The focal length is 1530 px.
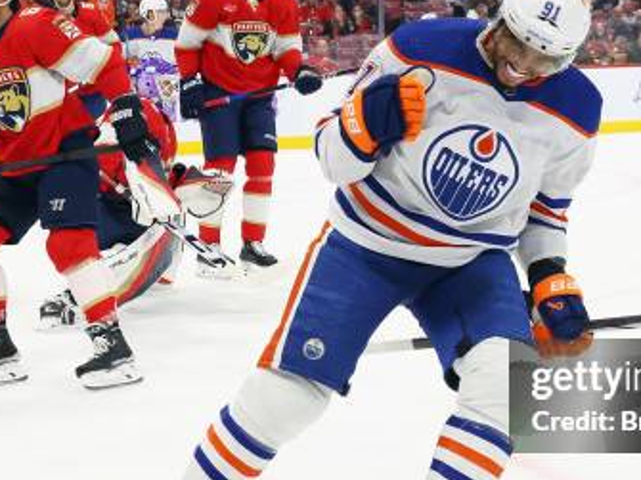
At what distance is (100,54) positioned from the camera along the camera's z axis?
4400 millimetres

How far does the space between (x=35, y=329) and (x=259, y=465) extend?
284 cm

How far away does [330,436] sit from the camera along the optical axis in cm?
394

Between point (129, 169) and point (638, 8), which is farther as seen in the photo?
point (638, 8)

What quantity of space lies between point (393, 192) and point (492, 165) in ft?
0.62

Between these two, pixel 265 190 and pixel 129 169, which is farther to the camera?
pixel 265 190

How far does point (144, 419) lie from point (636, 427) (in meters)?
1.31

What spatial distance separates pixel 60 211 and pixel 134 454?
90 centimetres

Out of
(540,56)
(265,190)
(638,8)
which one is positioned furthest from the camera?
(638,8)

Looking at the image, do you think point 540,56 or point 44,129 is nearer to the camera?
point 540,56

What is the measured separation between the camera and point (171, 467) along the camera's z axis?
12.1ft

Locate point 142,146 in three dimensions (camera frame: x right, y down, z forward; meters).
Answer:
(-0.50, -0.26, 4.34)

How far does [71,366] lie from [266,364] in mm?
2250

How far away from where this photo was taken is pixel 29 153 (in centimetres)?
447

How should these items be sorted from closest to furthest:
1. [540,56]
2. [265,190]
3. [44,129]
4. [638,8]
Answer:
[540,56], [44,129], [265,190], [638,8]

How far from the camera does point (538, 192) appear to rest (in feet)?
9.28

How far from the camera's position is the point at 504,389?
102 inches

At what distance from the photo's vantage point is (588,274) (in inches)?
256

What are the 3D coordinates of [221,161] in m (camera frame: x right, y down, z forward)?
(-0.42, -0.33, 6.55)

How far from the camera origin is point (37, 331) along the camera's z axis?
17.5ft

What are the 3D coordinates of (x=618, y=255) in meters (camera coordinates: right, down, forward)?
(1.38, 0.07, 7.00)

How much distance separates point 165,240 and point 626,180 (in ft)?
16.6

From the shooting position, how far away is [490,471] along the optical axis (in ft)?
8.38
